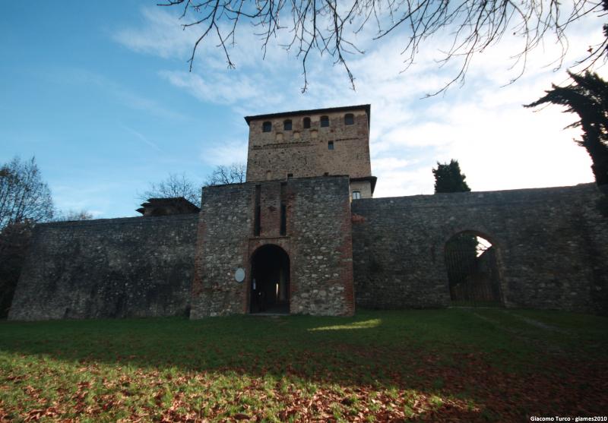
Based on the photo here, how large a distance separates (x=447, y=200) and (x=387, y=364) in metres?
9.89

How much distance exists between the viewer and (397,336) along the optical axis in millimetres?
7504

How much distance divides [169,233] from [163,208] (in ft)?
36.1

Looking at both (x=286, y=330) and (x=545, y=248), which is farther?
(x=545, y=248)

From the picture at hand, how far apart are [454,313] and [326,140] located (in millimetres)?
18164

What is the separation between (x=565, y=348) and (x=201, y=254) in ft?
37.9

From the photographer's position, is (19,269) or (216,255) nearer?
(216,255)

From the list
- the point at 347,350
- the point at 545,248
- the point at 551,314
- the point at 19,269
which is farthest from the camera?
the point at 19,269

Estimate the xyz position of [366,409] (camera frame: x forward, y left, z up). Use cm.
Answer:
(375, -83, -262)

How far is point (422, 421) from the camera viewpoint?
11.5 feet

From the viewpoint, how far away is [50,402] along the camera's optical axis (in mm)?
3857

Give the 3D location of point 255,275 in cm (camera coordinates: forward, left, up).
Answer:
(1393, 236, -313)

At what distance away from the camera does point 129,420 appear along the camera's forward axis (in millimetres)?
3432

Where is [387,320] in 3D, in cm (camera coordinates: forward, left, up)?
(965, -282, -369)

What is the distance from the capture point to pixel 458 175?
22266 mm

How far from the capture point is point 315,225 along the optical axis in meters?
11.5

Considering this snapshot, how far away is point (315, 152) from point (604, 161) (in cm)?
1797

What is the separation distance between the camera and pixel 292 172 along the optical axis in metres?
24.7

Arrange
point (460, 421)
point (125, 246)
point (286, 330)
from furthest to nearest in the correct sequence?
point (125, 246) > point (286, 330) > point (460, 421)

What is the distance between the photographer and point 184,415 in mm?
3561

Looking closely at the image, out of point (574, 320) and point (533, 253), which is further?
point (533, 253)

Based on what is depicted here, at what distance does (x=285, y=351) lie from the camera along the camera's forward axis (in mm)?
6254

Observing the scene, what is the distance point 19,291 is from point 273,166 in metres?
17.8
